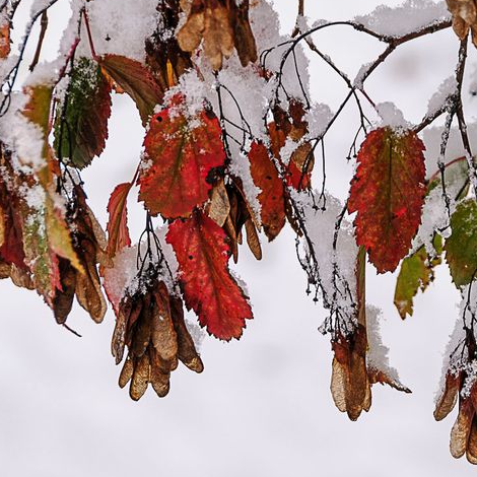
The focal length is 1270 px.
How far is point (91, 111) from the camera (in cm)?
46.9
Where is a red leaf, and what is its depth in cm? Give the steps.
Position in the image: (388, 195)
Edge pixels: (382, 272), (394, 129)
Apparent span = √((394 − 382)² + (272 − 129)²) = 144 px
Physical span ≈ 5.0 cm
Distance from the camera = focal length × physical span / apparent span = 1270 × 5.0 / 144 = 44.1 cm
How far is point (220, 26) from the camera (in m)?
0.40
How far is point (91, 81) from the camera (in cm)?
46.9
